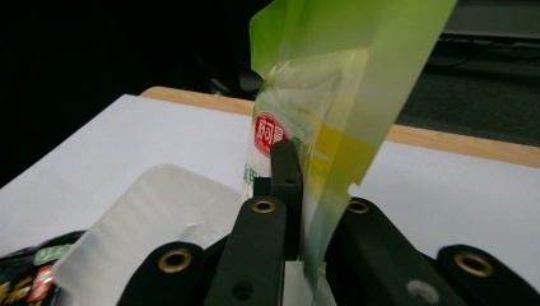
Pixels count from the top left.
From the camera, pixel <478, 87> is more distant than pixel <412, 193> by 107.6 cm.
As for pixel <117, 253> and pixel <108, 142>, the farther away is pixel <108, 142>.
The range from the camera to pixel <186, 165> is 39.5 cm.
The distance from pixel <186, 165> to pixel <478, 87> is 156.6 cm.
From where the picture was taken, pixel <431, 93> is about 140.6 cm away.
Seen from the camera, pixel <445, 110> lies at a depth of 130.8 cm.
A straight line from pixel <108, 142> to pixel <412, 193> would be 46.4 cm long.
